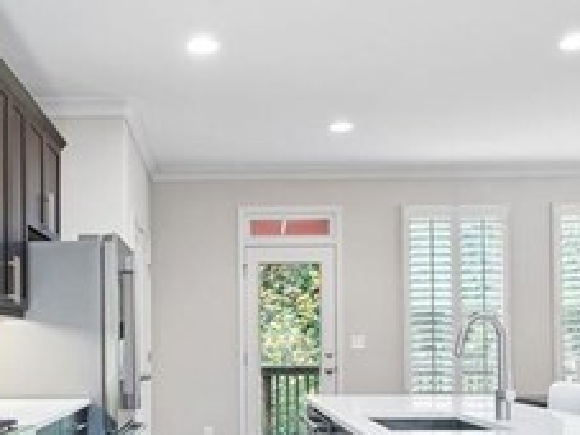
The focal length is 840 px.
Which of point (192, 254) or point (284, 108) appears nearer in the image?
point (284, 108)

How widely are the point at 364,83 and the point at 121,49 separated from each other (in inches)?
63.1

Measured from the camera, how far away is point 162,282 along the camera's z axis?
24.8 feet

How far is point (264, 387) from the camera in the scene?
7.52m

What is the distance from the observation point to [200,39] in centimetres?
462

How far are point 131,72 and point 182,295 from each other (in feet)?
9.53

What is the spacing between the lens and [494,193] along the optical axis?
8.15 metres

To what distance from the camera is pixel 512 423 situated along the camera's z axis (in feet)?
10.2

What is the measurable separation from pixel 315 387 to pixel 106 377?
12.1ft

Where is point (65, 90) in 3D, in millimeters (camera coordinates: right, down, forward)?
(-1448, -799, 5373)

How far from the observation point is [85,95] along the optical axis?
5.49 metres

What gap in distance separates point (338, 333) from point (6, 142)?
173 inches

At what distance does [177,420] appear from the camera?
7.33 m

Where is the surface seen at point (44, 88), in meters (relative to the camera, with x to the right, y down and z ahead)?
(-1.57, -0.81, 5.32)

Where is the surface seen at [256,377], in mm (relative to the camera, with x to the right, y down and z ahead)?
(-310, 1453, 7497)

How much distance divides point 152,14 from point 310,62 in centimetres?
116

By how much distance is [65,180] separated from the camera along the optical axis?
552cm

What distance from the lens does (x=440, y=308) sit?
25.7 feet

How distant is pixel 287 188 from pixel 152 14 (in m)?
3.77

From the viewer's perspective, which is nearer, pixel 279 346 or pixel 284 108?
pixel 284 108
